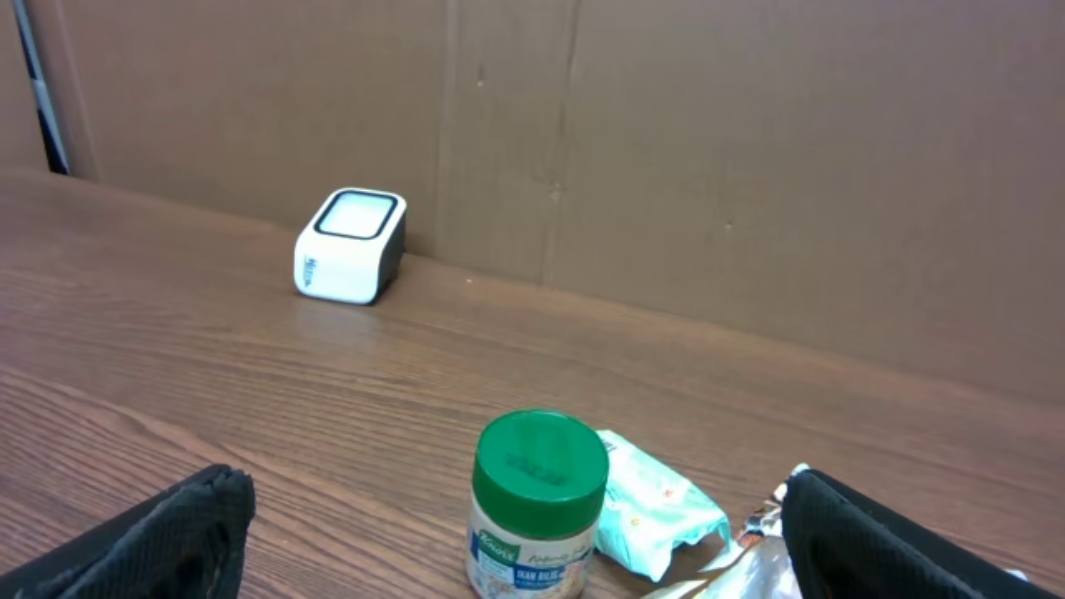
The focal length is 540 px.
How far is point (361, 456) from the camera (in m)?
0.359
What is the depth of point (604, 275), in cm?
63.7
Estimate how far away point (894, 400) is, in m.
0.506
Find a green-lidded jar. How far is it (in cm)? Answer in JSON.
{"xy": [541, 463], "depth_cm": 25.1}
